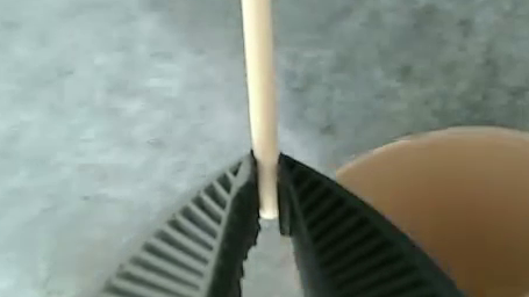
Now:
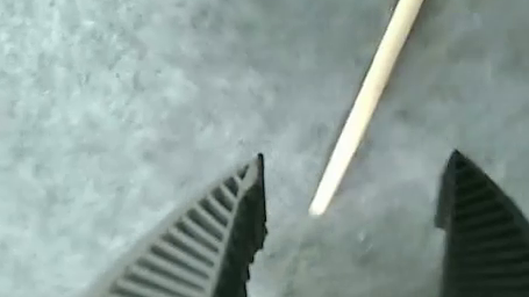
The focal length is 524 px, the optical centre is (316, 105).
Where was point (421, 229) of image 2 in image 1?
[464, 55]
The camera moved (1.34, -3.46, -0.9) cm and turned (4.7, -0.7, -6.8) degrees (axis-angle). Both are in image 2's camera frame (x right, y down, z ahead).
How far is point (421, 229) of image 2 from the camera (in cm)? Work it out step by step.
Match in image 1: (464, 55)
Lens distortion: small
With the camera's turn undone = (464, 55) rotated by (-4.7, 0.7, 6.8) degrees = (473, 116)
Disparity in y = 116 - 229 = -113 px
Pixels from centre = 116 - 105 = 11 px
Depth = (focal length * move down - pixels from centre * move ahead) / disparity = (524 * (-3.46) - 11 * (-0.9)) / (-113) = (-1813.04 - (-9.9)) / (-113) = -1803.14 / (-113) = 16.0 cm
